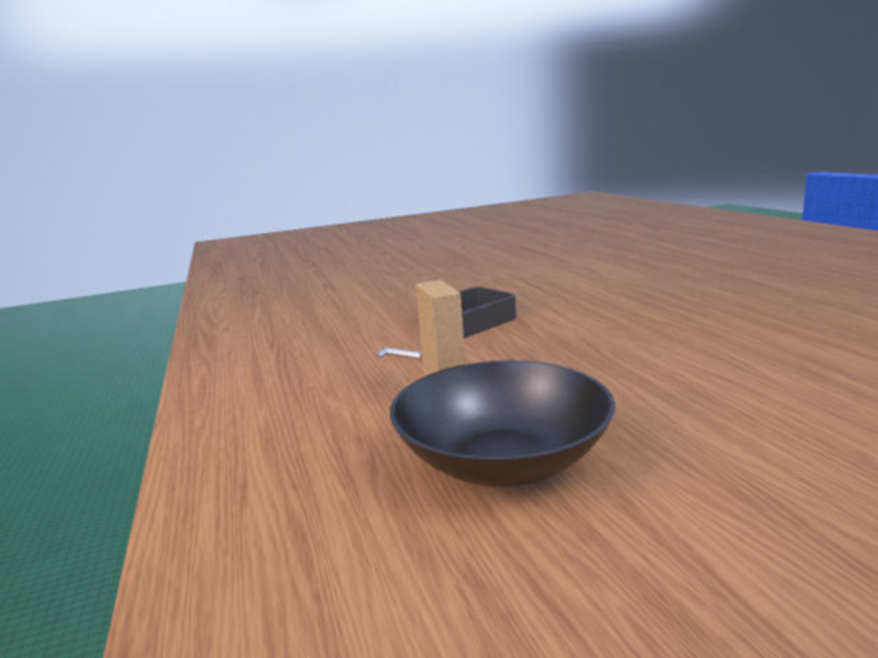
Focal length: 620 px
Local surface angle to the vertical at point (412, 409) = 30 deg
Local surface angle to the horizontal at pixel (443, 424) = 41 deg
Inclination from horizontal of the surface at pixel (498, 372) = 64 deg
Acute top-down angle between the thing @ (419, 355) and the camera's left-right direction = 31 deg
